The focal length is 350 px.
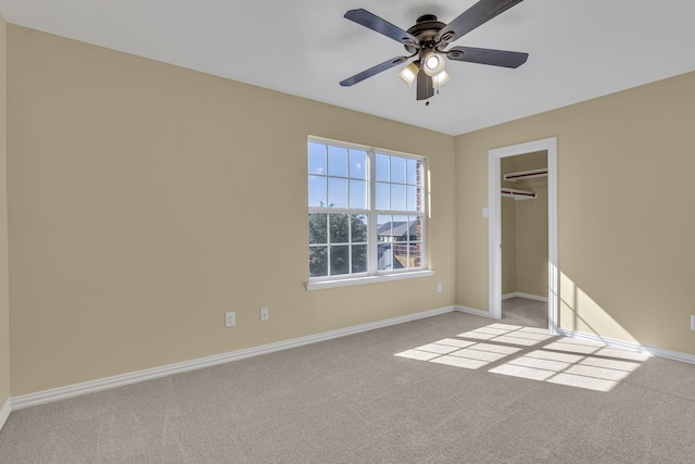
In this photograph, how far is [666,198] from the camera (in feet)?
10.3

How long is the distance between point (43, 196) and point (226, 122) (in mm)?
1428

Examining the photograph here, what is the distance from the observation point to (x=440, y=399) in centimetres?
240

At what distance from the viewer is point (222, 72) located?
2984mm

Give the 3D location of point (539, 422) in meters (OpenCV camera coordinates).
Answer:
(1.16, 1.15, 2.11)

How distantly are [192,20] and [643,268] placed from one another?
169 inches

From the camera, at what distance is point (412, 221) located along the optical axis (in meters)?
4.61

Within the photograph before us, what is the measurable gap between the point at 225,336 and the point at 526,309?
163 inches

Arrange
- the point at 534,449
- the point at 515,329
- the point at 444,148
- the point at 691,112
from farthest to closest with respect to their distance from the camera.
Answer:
1. the point at 444,148
2. the point at 515,329
3. the point at 691,112
4. the point at 534,449

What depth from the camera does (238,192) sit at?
3150mm

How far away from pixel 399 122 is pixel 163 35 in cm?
271

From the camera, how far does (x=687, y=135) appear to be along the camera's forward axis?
9.91ft

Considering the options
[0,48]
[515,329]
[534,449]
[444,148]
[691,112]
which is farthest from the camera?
[444,148]

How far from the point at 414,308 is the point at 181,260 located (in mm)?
2857

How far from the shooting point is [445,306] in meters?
4.88

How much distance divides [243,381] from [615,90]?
4.29 metres

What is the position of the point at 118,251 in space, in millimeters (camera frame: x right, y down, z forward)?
(-1719, 147, 2621)

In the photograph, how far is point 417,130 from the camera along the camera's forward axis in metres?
4.54

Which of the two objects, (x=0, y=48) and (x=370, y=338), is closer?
(x=0, y=48)

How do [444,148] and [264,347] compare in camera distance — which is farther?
[444,148]

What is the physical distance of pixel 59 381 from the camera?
7.94 ft

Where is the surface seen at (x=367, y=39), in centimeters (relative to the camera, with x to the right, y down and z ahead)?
(14, -136, 247)

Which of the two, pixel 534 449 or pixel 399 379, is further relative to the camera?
pixel 399 379
